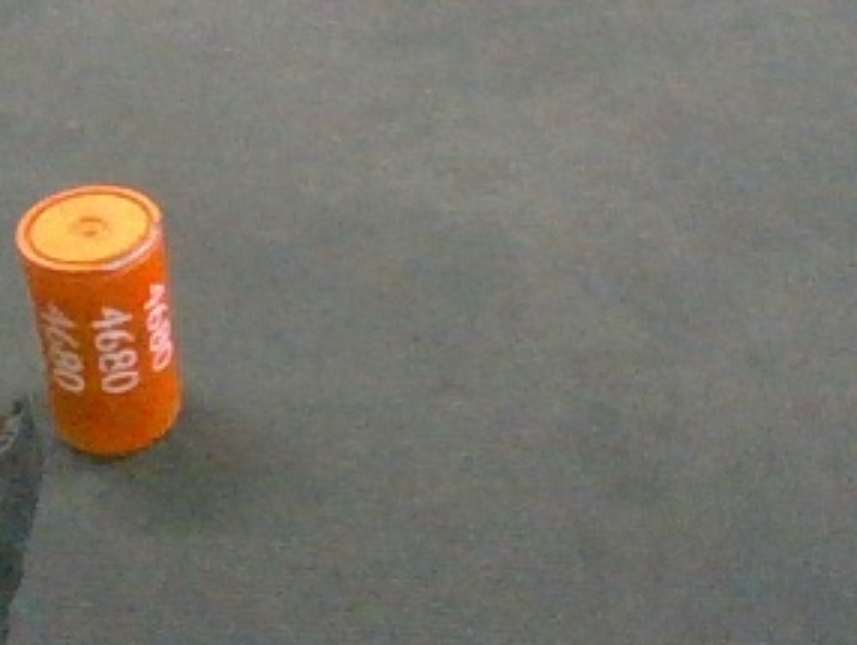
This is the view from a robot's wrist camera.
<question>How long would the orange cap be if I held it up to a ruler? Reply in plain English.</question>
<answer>About 90 mm, I think.</answer>
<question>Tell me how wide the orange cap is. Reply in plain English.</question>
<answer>42 mm or so.</answer>
